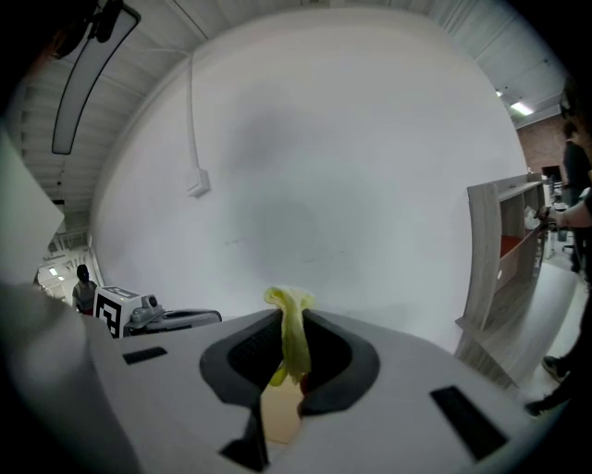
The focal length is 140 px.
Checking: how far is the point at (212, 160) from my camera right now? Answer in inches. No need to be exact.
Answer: Somewhere near 18in.
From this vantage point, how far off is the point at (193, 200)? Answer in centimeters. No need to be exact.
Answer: 49cm, roughly.
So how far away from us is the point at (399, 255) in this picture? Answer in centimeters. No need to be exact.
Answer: Maybe 39cm.
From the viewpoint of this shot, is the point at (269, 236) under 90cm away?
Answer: yes
